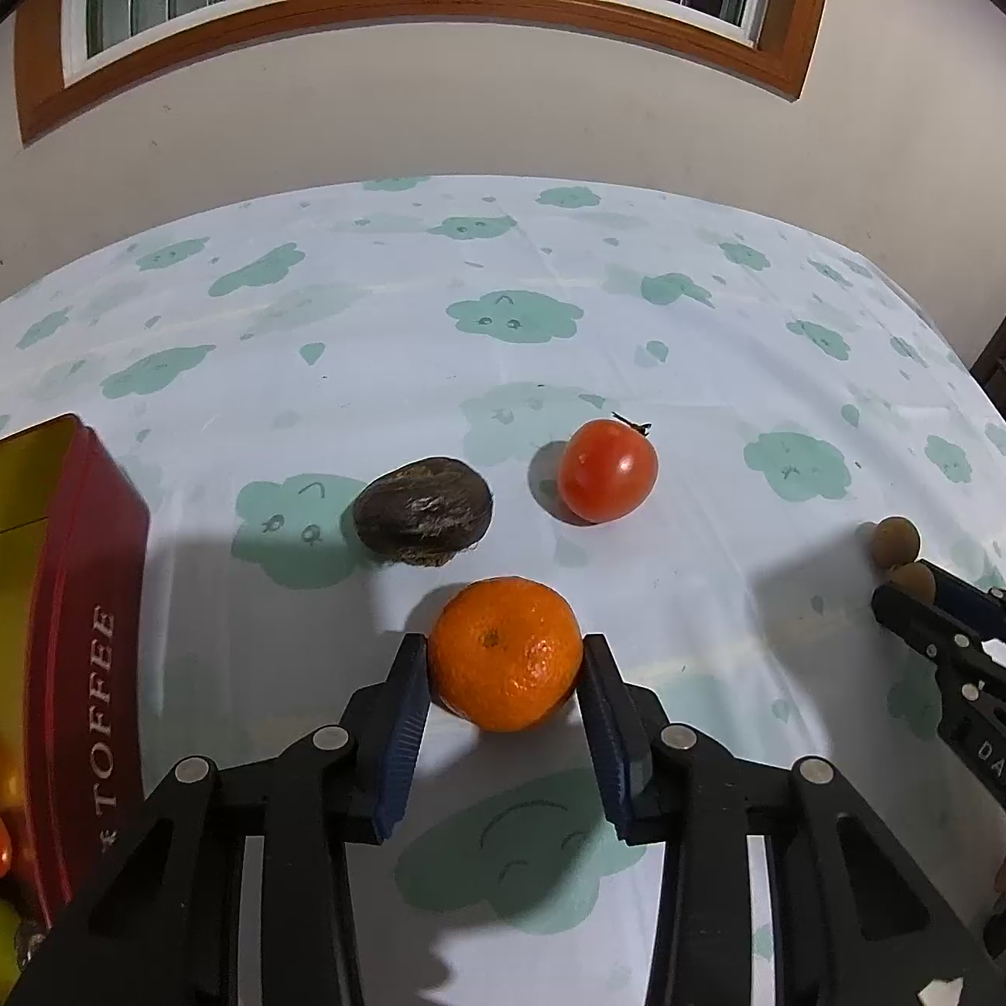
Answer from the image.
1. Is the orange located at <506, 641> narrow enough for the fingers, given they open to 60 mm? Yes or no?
yes
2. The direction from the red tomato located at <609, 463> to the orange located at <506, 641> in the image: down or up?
down
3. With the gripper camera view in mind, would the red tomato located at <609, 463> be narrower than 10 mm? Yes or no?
no
